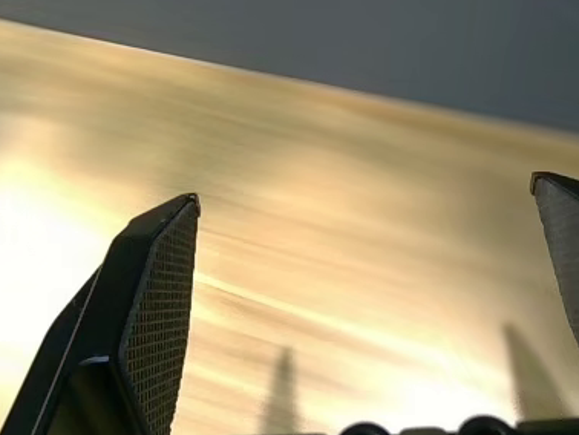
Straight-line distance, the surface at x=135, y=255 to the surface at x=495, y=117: 181 mm.
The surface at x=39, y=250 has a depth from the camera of 252 mm.
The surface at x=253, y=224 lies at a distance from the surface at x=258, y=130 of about 44 mm.
